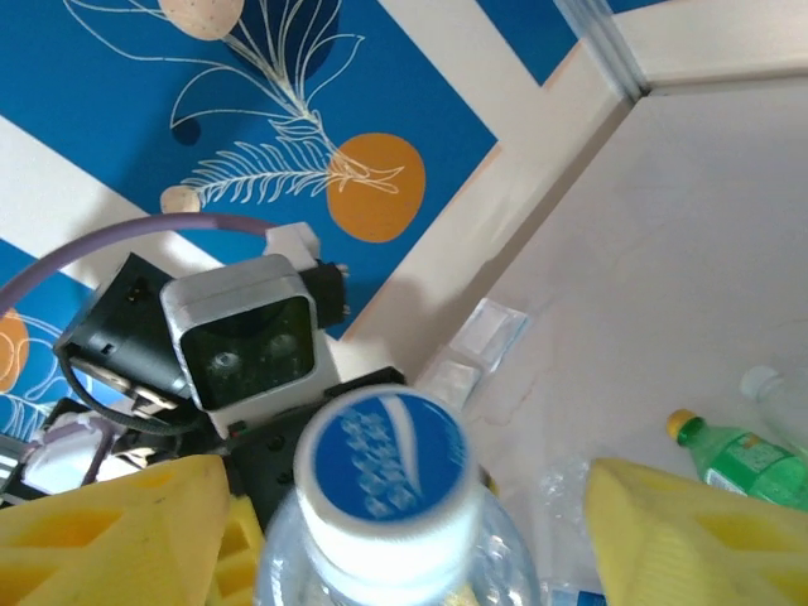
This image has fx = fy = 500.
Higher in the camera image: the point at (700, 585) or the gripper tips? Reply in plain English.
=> In the camera image, the gripper tips appear higher than the point at (700, 585).
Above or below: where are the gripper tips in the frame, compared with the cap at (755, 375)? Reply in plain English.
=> The gripper tips appear below the cap at (755, 375) in the frame.
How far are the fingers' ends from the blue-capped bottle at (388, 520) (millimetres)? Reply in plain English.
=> The straight-line distance between the gripper tips and the blue-capped bottle at (388, 520) is 19 millimetres.
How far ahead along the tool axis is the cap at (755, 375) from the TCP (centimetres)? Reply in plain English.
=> The remaining forward travel before the fingers are even with the cap at (755, 375) is 27.6 centimetres.
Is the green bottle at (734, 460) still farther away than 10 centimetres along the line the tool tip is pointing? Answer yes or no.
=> yes
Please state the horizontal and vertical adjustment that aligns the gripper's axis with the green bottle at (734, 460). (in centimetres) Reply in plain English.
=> The sideways and vertical offset from the gripper's axis to the green bottle at (734, 460) is 25.0 centimetres right and 20.3 centimetres down.
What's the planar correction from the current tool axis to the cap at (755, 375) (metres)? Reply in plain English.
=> In the gripper's own frame, pointing the fingers straight at the cap at (755, 375) calls for a shift of 0.294 metres right and 0.168 metres down.
